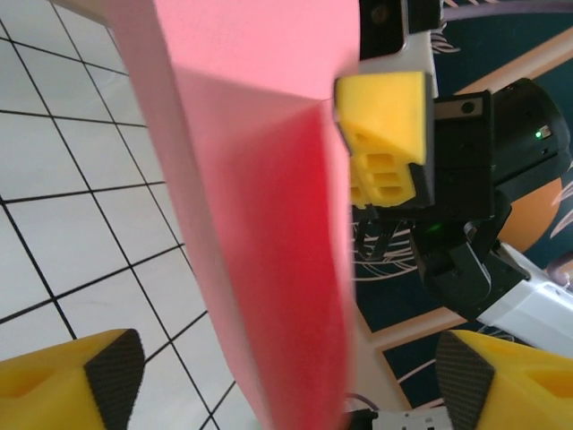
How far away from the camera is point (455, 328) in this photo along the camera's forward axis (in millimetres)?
686

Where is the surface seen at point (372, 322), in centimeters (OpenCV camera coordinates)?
(18.3, 22.0, 73.6)

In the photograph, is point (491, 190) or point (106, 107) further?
point (106, 107)

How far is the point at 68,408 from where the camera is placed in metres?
0.06

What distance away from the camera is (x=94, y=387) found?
0.236ft

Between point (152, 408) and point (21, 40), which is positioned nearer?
point (152, 408)

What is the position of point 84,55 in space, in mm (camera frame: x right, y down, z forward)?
(-296, -240, 519)

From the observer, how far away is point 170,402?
0.38 metres

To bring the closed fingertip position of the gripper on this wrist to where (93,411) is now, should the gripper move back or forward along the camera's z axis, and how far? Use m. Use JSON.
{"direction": "back", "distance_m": 0.022}

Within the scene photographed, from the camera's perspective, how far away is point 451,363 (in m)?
0.09

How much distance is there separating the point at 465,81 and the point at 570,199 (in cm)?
26.8

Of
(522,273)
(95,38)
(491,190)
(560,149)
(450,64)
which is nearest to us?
(491,190)

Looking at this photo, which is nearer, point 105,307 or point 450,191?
point 450,191

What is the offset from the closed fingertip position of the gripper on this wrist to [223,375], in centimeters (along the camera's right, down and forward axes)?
(-8.3, 17.6, 37.2)

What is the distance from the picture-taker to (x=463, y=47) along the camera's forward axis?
0.61 m

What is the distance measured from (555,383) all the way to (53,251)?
0.39 metres

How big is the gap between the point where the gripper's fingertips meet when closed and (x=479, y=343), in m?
0.04

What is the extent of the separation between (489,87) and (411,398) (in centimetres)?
62.1

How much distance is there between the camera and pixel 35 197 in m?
0.35

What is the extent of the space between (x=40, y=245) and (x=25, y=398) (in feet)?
1.09

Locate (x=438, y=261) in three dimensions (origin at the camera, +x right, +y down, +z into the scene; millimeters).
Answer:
(111, 32, 256)

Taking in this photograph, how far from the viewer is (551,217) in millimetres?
607

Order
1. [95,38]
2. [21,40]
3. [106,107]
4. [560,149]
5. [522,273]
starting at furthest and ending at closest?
[95,38]
[106,107]
[21,40]
[522,273]
[560,149]

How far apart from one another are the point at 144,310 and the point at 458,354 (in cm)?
38.8

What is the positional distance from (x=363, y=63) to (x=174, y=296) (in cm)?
37.5

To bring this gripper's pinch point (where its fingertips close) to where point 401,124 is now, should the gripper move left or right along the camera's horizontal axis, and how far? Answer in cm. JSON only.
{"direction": "right", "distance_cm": 3.9}

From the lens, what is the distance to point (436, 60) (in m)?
0.63
